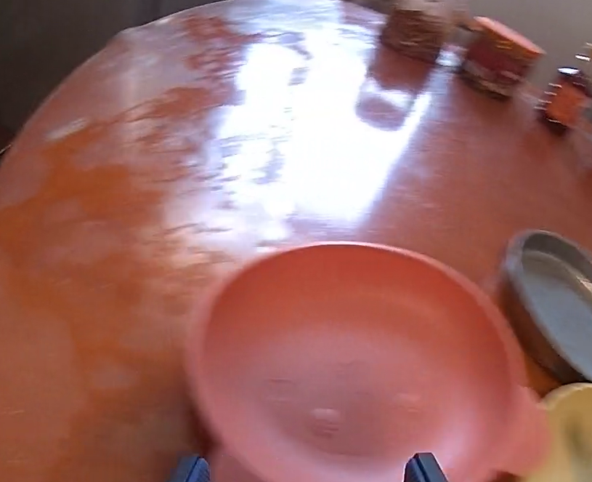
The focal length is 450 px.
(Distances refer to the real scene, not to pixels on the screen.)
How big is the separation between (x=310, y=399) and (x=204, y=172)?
0.168 m

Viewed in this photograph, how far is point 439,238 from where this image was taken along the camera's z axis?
0.992ft

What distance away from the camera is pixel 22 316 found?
0.612 ft

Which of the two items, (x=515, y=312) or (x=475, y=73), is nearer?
(x=515, y=312)

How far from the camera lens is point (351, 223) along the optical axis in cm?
28.7

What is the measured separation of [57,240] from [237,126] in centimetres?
16.4

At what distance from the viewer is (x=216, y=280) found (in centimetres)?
22.9

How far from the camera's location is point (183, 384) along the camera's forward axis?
18.5 cm

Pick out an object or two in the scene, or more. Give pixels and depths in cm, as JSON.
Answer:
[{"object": "round wooden table", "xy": [142, 145], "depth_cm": 29.3}, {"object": "pink footed bowl", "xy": [353, 379], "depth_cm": 19.2}]

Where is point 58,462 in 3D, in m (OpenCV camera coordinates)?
(-0.098, 0.083, 0.146)

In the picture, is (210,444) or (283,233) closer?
(210,444)

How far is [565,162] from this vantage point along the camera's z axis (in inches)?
19.84

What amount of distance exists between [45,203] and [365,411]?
0.702ft

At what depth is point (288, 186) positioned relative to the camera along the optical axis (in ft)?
0.972

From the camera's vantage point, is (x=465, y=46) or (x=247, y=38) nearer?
(x=247, y=38)

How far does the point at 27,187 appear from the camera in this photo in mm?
245

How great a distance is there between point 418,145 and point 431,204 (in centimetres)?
8.6

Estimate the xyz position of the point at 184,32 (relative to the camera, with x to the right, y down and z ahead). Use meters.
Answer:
(-0.123, -0.241, 0.456)
